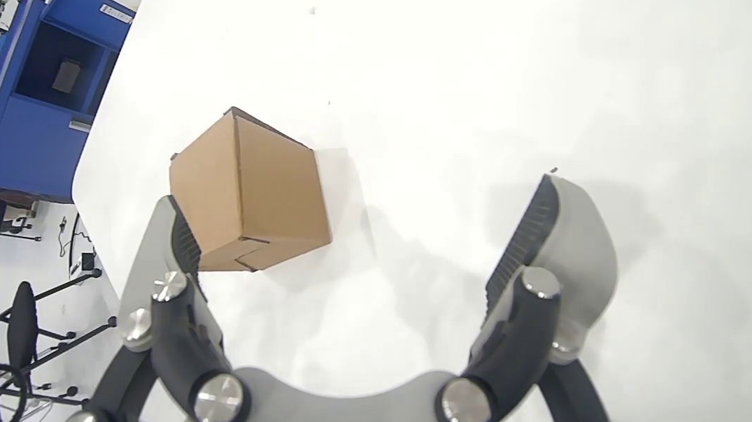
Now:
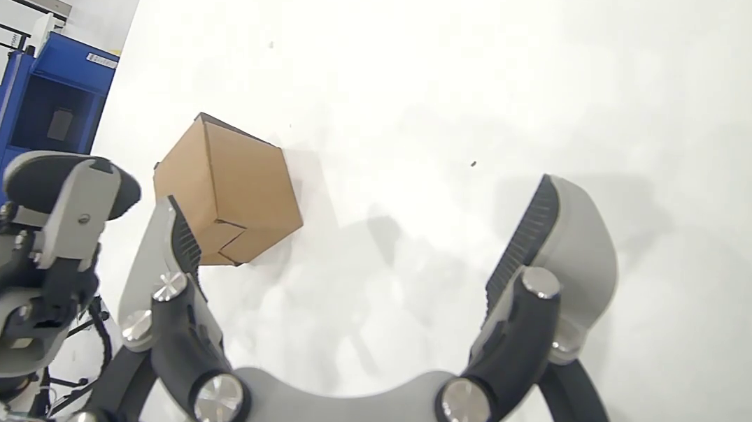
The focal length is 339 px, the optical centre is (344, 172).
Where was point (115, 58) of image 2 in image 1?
[131, 12]
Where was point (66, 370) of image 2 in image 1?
[55, 322]
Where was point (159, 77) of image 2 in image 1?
[180, 35]
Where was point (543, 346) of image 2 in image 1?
on the gripper
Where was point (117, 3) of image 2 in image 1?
out of view
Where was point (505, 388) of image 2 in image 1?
on the gripper
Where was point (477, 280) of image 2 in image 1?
hidden
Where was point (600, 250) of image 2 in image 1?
on the gripper
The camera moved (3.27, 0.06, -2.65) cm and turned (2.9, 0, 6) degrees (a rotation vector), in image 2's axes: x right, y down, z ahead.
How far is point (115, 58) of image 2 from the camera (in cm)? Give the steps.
In image 1: (131, 12)
Lens distortion: too large to triangulate
Depth ≈ 101.2 cm
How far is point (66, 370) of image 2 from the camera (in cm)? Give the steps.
In image 1: (55, 322)
Lens distortion: too large to triangulate
Depth ≈ 257.2 cm
